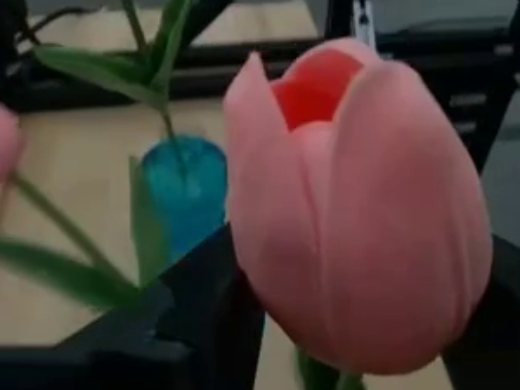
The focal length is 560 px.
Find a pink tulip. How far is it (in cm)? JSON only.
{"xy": [357, 214], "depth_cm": 7.3}
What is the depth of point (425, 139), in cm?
7.3
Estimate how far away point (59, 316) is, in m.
0.41
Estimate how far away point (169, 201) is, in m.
0.40
